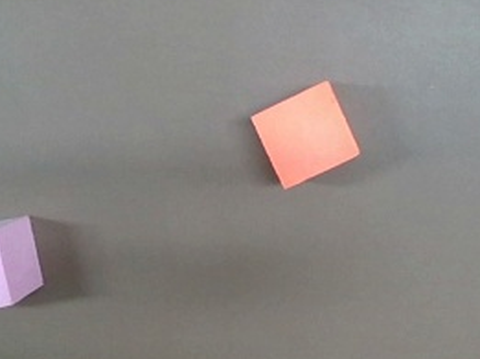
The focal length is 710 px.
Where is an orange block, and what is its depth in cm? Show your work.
Location: (306, 133)
Edge pixels: (266, 153), (345, 117)
Apparent span = sqrt((345 - 266)^2 + (153 - 117)^2) = 87 px
Actual span ≈ 6.3 cm
Distance = focal length * actual span / apparent span = 710 * 6.3 / 87 = 51.4 cm
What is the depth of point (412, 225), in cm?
58.1
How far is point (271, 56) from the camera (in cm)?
57.3
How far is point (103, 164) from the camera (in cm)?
58.5
